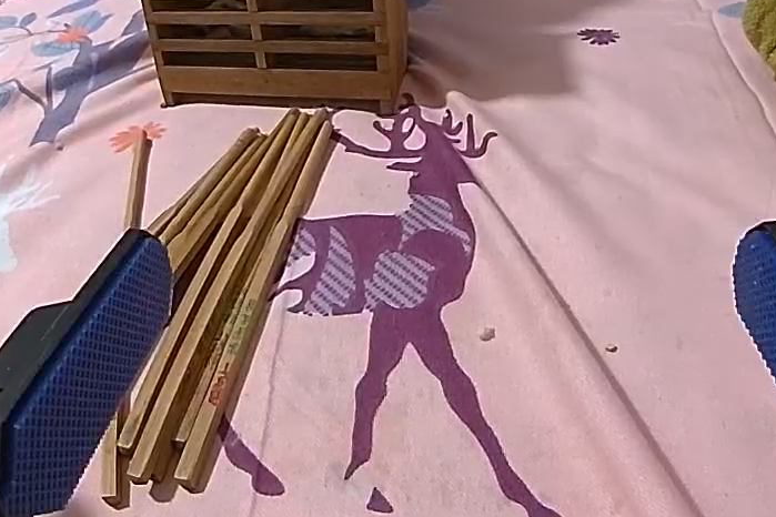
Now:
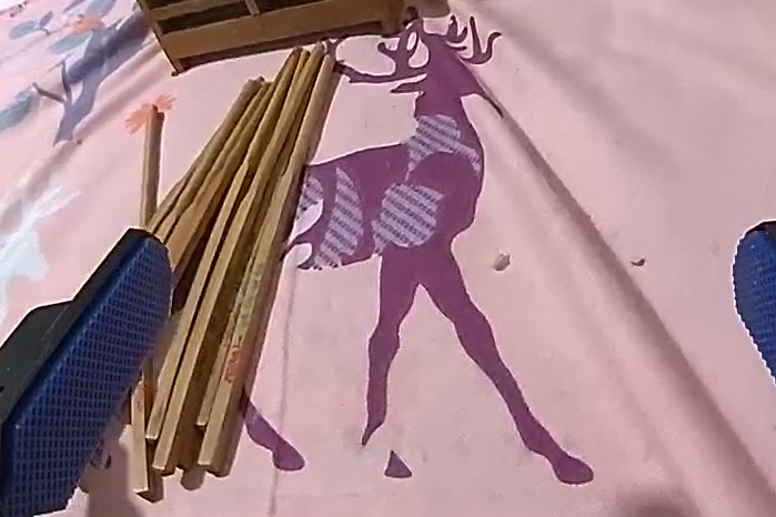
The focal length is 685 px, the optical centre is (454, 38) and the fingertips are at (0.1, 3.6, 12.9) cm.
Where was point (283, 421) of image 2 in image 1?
[265, 449]
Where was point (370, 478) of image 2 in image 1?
[352, 510]
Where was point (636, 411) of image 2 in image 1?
[608, 471]
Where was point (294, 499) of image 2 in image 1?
out of view
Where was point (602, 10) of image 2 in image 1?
[588, 130]
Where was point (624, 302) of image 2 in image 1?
[599, 380]
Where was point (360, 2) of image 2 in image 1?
[365, 79]
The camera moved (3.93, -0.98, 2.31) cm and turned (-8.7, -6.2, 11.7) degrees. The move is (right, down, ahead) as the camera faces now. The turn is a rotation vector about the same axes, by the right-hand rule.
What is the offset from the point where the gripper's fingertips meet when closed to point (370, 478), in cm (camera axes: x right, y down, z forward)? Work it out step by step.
Same point in image 1: (352, 510)
Lens distortion: too large to triangulate
Estimated depth ≈ 16.4 cm
Right of the camera ≈ -2.4 cm
Down from the camera ≈ 12.5 cm
From the fingertips = (right, down, depth) − fingertips = (-2.4, 12.5, 16.4) − (0.1, 3.6, 12.9) = (-2.5, 8.9, 3.5) cm
Would the fingertips close on that exact spot? no
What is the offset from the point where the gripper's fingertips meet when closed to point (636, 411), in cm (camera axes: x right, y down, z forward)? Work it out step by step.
Same point in image 1: (608, 471)
Lens distortion: too large to triangulate
Estimated depth ≈ 16.1 cm
Right of the camera ≈ 4.9 cm
Down from the camera ≈ 10.1 cm
From the fingertips = (right, down, depth) − fingertips = (4.9, 10.1, 16.1) − (0.1, 3.6, 12.9) = (4.8, 6.5, 3.2) cm
Would the fingertips close on that exact spot? no
